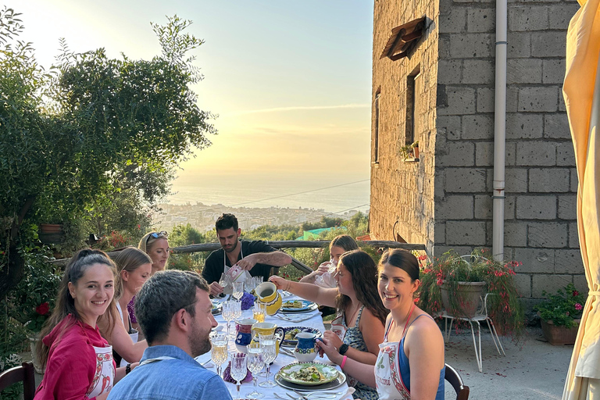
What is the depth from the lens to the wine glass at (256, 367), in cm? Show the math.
Edge pixels: (254, 341), (255, 399)
Real size parallel to the image plane ≈ 24.6 cm
Size in pixels = √((255 - 254)² + (399 - 341)²) = 58 px
Focal length ≈ 500 px
Depth = focal length × real size / size in pixels = 500 × 24.6 / 58 = 212.1 cm
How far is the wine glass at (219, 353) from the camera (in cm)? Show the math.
Edge pixels: (219, 333), (219, 375)
Real size parallel to the image plane ≈ 17.9 cm
Size in pixels = 375 - 333 = 42 px
Depth = focal length × real size / size in pixels = 500 × 17.9 / 42 = 213.1 cm
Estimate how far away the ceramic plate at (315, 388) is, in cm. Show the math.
Edge pixels: (274, 380), (346, 382)
Real size parallel to the image plane ≈ 30.2 cm
Size in pixels = √((346 - 274)² + (382 - 380)²) = 72 px
Depth = focal length × real size / size in pixels = 500 × 30.2 / 72 = 209.7 cm
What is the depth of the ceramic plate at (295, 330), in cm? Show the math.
Edge pixels: (283, 337), (321, 336)
Real size parallel to the image plane ≈ 19.9 cm
Size in pixels = √((321 - 283)² + (337 - 336)²) = 38 px
Depth = focal length × real size / size in pixels = 500 × 19.9 / 38 = 261.8 cm
